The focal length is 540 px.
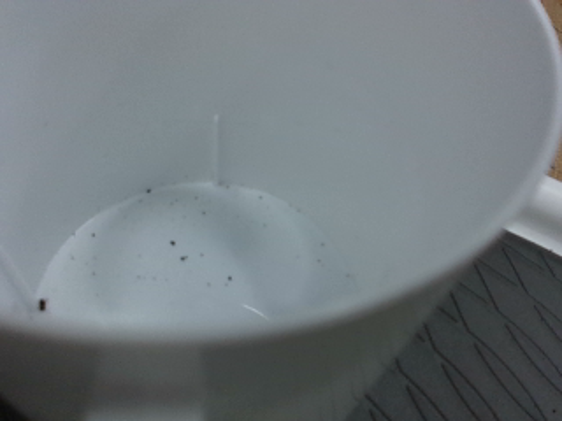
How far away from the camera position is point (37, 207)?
0.10m

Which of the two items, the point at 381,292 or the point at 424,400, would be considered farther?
the point at 424,400

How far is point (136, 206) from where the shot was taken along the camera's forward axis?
115 mm

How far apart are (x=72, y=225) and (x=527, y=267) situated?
0.352 feet

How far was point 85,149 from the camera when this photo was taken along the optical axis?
9.9cm

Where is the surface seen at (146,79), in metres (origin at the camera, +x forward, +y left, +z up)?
(0.096, 0.025, 0.023)

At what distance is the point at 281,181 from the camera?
115 millimetres

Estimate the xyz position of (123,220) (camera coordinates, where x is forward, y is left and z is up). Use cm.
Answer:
(11.3, 3.5, -0.2)

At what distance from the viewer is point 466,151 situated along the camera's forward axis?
67 mm

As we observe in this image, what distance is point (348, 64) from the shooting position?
88 mm

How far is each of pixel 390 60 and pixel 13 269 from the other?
72 millimetres

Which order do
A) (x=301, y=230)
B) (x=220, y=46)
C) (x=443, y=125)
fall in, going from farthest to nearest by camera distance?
(x=301, y=230) > (x=220, y=46) > (x=443, y=125)

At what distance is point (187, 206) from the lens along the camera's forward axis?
117mm

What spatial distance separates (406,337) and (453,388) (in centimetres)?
1.4

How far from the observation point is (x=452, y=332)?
0.403ft

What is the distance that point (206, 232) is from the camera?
0.375 feet

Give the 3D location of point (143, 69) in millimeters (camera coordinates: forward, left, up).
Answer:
(94, 25, 25)

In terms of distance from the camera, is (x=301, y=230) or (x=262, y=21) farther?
(x=301, y=230)

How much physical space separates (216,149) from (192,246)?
0.02 m

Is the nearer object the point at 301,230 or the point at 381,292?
the point at 381,292

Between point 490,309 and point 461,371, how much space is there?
19mm

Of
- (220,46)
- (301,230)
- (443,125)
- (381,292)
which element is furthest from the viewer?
(301,230)

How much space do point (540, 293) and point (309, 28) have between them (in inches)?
3.46
